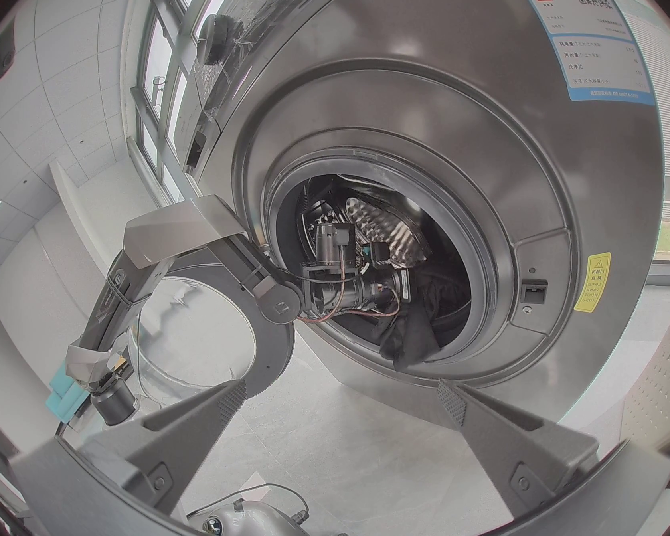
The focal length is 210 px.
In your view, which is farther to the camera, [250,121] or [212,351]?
[212,351]

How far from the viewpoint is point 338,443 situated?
484mm

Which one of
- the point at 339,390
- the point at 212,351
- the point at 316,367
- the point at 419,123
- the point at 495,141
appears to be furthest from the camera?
the point at 316,367

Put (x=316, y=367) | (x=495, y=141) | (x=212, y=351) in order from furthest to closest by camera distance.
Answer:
(x=316, y=367) > (x=212, y=351) > (x=495, y=141)

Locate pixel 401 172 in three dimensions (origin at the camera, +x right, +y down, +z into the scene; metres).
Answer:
(0.051, -0.074, 0.148)

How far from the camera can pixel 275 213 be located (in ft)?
0.90

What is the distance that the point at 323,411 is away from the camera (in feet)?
1.96

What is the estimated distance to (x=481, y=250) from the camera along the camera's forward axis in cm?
14.5

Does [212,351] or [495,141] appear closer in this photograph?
[495,141]

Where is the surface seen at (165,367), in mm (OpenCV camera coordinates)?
(-415, 239, 385)

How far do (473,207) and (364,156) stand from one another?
0.09 metres

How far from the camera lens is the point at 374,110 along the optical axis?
12.7 cm

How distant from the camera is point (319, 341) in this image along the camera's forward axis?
1.580 ft

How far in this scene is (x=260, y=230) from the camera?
0.34 metres

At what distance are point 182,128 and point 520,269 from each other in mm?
488

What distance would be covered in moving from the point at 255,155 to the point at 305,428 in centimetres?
74.3

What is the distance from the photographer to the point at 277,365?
0.44 metres

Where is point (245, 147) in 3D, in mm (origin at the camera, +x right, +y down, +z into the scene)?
(-110, -149, 224)

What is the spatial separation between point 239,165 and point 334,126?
16.1cm

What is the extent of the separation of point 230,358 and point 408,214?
531 millimetres

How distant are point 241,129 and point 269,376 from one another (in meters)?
0.49

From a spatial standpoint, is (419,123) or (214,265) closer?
(419,123)

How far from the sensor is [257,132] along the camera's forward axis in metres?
0.20
